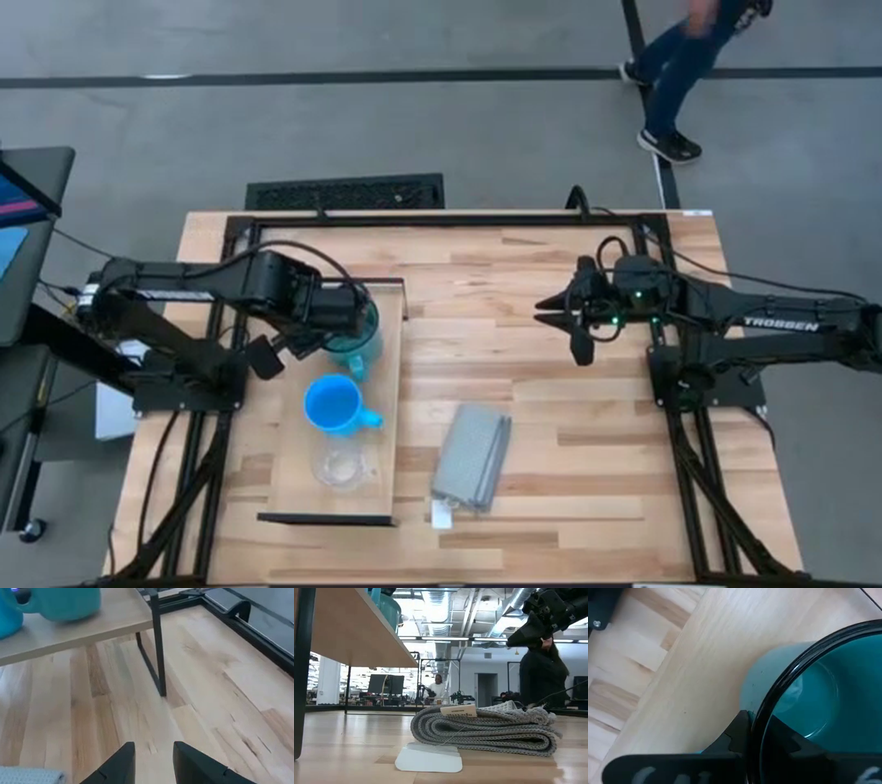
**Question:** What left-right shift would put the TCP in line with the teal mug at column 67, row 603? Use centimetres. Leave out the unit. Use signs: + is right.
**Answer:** -10.2

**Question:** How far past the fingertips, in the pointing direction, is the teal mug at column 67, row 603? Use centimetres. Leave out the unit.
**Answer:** 24.3

